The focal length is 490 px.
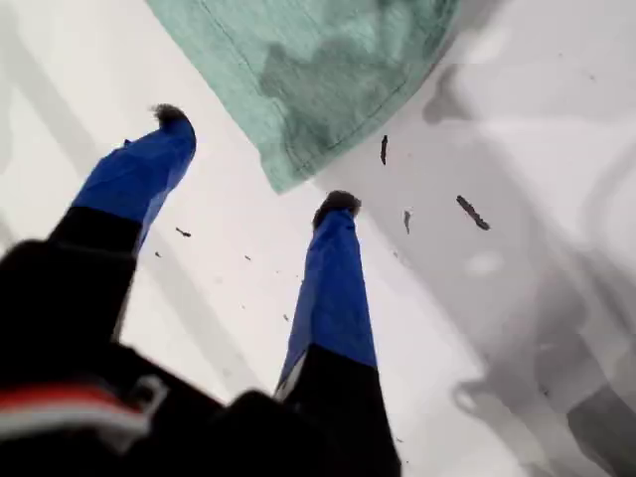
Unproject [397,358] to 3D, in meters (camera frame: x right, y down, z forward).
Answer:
(0.038, 0.056, 0.227)

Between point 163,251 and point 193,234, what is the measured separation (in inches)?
1.32

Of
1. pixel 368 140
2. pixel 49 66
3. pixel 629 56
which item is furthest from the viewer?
pixel 49 66

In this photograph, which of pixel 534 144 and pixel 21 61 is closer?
pixel 534 144

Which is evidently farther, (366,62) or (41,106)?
(41,106)

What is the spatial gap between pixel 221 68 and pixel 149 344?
21.4 centimetres

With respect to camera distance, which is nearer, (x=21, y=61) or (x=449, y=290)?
(x=449, y=290)

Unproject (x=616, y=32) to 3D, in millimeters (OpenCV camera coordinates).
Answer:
(82, -56, 134)

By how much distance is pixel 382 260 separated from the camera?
209mm

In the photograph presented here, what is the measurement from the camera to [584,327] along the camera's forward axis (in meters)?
0.173

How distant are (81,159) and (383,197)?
0.201 metres

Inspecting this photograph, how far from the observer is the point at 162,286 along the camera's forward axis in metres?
0.308

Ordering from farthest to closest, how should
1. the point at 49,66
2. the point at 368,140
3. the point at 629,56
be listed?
the point at 49,66
the point at 368,140
the point at 629,56

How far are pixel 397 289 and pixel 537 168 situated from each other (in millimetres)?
77

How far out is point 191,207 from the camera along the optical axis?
0.861 ft

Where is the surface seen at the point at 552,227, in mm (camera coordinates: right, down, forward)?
(80, -4, 165)

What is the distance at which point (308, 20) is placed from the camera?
0.181 m

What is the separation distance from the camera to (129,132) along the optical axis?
0.868 feet

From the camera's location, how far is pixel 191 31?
0.698 ft

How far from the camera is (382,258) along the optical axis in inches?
8.20

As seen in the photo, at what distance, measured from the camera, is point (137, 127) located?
260mm

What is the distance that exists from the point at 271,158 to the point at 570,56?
0.121m

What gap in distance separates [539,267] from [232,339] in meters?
0.181
